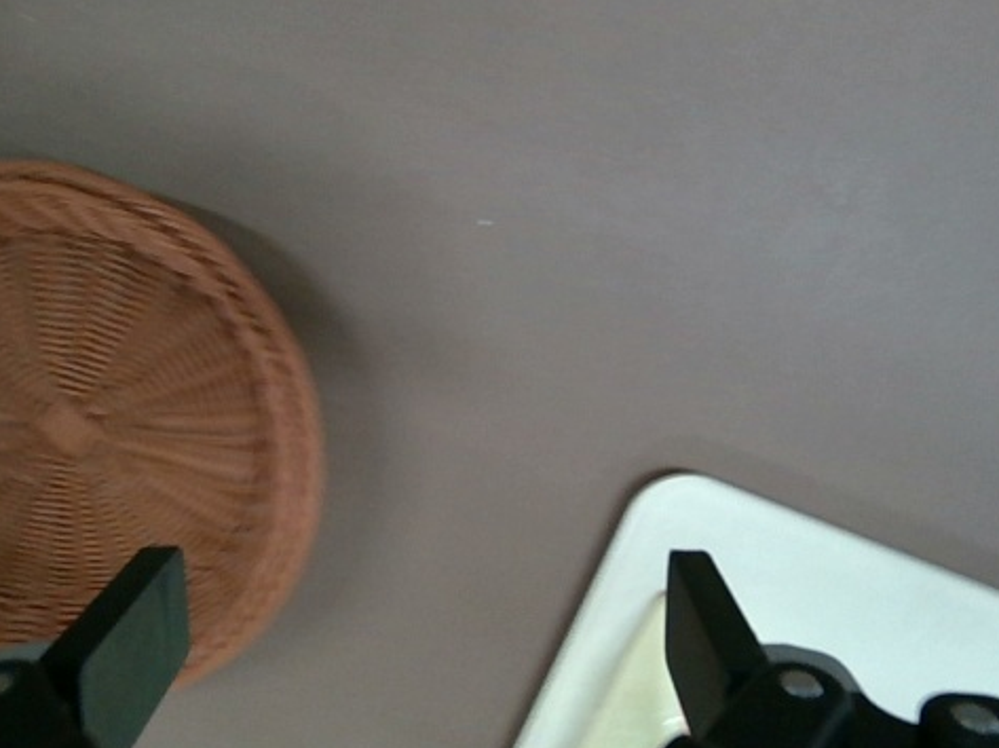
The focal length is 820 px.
- The tray at (x=911, y=624) - right of the hand or not? Answer yes or no.
- Yes
- The basket at (x=47, y=410) - right of the hand or not? Answer yes or no.
- No
- If the gripper moves 400mm in the direction it points, is it still short of the basket at (x=47, y=410), or not? Answer yes or no.
- No
